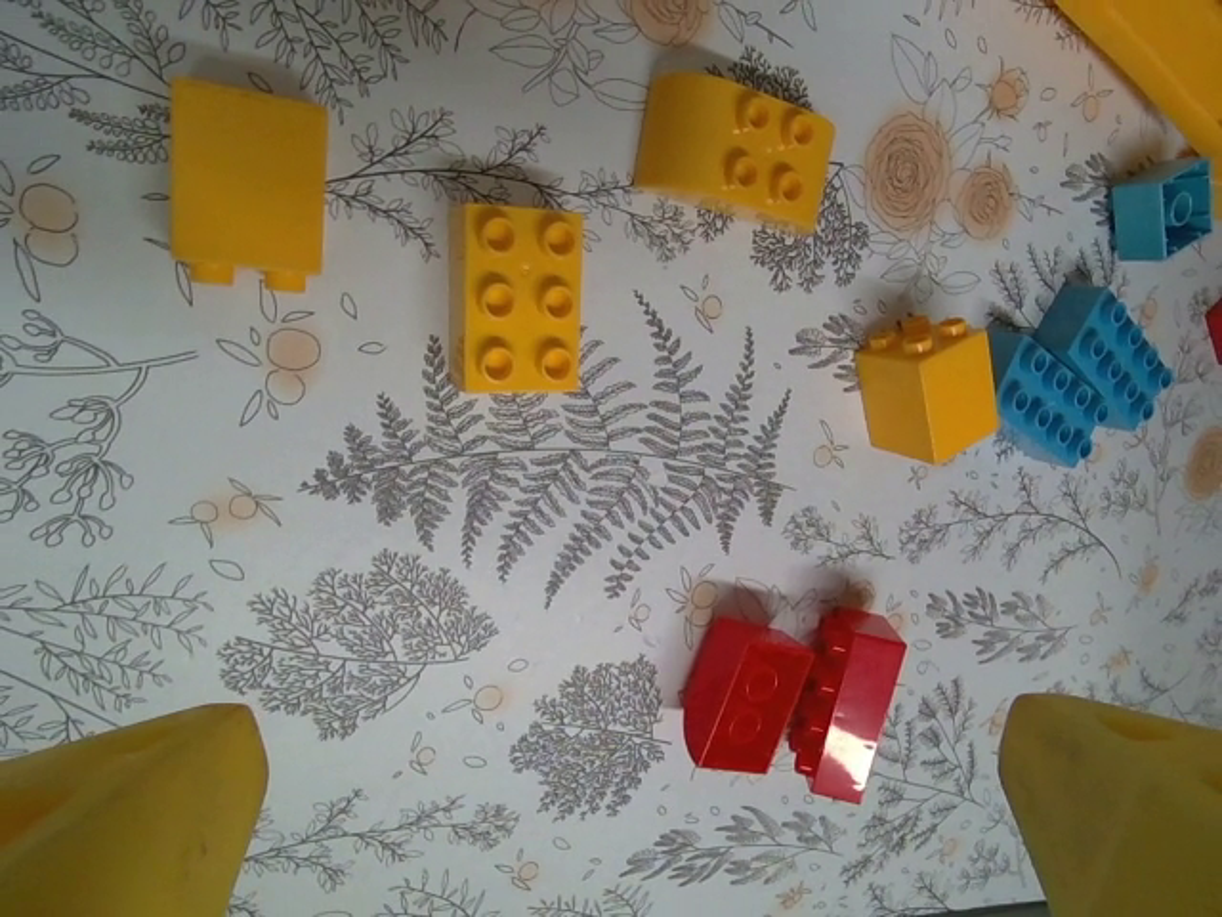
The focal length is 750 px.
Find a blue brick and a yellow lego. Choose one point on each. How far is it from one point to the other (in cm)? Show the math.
Blue brick: pixel (1089, 329), depth ≈ 29.2 cm
Yellow lego: pixel (249, 151), depth ≈ 16.5 cm
Gap in the image plane ≈ 27.0 cm
Depth gap = 29.2 - 16.5 = 12.7 cm
Distance = √(gap in the image plane² + depth gap²) = √(27.0² + 12.7²) = 29.8 cm
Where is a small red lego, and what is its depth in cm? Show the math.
Location: (749, 673)
Edge pixels: (712, 767), (767, 628)
Span in the image = √((767 - 712)² + (767 - 628)²) = 149 px
Actual span ≈ 5.1 cm
Depth = focal length · actual span / span in the image = 750 · 5.1 / 149 = 25.7 cm
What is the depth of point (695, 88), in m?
0.206
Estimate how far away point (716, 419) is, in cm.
25.1
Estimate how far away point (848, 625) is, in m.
0.272
